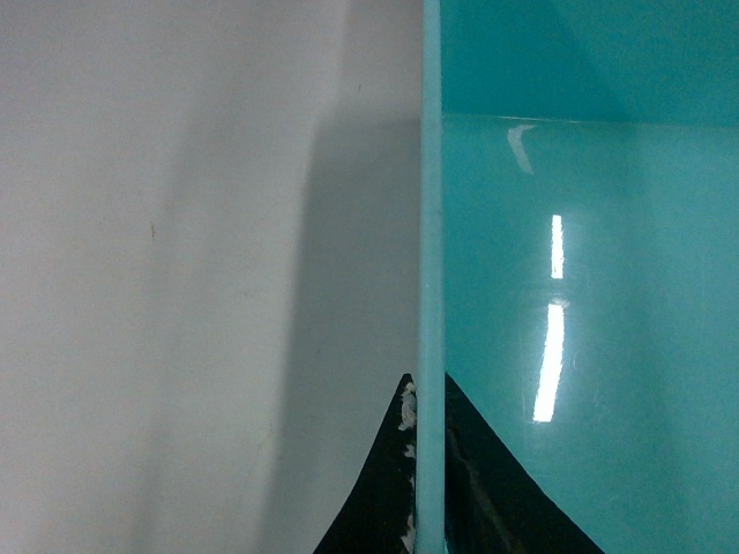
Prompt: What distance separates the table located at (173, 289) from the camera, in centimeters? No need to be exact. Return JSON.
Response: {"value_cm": 18}

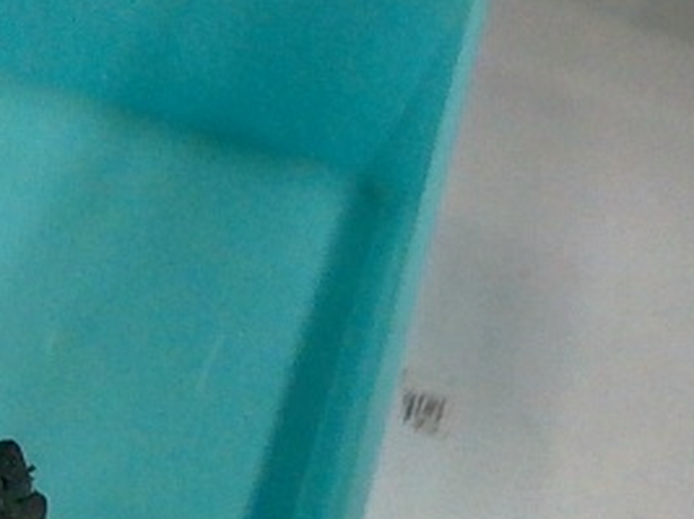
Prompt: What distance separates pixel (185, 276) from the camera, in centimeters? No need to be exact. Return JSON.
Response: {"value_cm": 34}

